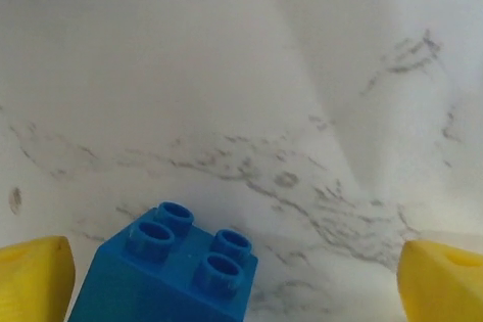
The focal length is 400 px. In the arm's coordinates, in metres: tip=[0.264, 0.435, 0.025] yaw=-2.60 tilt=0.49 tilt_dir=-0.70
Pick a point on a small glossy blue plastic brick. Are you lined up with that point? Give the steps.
Small glossy blue plastic brick: pixel (176, 286)
Spot straight below the gripper: (237, 260)
Error right in the image ≈ -0.008 m
Error up in the image ≈ 0.002 m
Image right, in the arm's axes = (cos(yaw), sin(yaw)) = (cos(-2.60), sin(-2.60)) = (-0.857, -0.516)
Image up, in the arm's axes = (-sin(yaw), cos(yaw)) = (0.516, -0.857)
Move = error right × image right + error up × image up = -0.008 × (-0.857, -0.516) + 0.002 × (0.516, -0.857) = (0.008, 0.002) m
Target = tip + move = (0.264, 0.435) + (0.008, 0.002) = (0.272, 0.437) m
Length of the move = √(0.008² + 0.002²) = 0.008 m
Lined up (within 0.02 m)? 0.008 < 0.02, so yes
